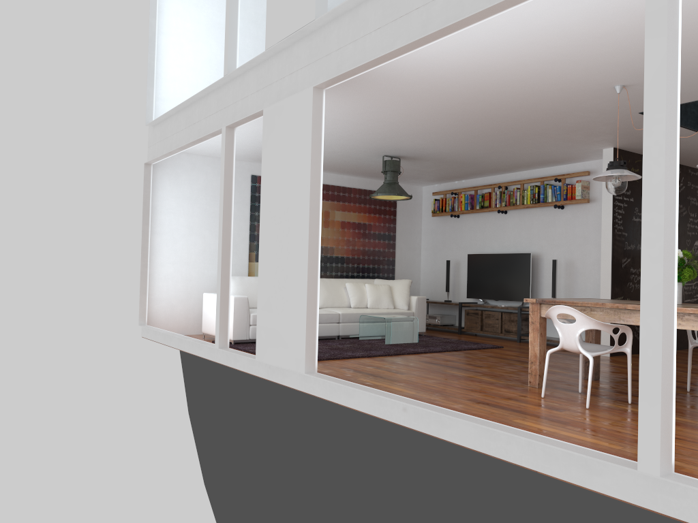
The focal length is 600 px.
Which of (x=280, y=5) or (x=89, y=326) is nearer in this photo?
(x=280, y=5)

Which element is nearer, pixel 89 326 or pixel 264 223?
pixel 264 223

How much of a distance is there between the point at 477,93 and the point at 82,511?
6540 mm

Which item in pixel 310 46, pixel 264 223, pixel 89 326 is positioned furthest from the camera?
pixel 89 326

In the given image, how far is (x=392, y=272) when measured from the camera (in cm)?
1042

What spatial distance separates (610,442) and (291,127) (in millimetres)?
3073

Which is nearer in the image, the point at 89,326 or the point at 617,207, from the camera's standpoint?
the point at 617,207

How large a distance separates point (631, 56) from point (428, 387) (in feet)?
9.48

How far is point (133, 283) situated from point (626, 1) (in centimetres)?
788

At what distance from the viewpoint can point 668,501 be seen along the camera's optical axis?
7.62 feet

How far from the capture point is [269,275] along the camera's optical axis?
486cm

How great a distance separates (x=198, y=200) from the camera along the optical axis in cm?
843

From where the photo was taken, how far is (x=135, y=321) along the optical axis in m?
9.19

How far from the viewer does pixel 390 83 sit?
16.6 feet

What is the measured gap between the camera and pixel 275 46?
195 inches

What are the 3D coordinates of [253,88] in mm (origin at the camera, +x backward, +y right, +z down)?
(-5454, -864, -1559)

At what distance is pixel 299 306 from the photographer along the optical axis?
14.6 feet

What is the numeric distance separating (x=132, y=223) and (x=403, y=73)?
6080mm

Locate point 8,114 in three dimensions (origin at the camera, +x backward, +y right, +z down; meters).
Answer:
(-7.92, -4.46, -1.93)

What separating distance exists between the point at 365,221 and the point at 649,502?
792 cm

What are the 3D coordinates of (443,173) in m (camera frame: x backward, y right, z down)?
(-9.44, 1.47, -1.37)

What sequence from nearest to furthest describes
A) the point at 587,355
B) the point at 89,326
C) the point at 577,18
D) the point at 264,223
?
the point at 577,18 < the point at 587,355 < the point at 264,223 < the point at 89,326

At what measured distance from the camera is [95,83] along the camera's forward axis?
8.75 metres
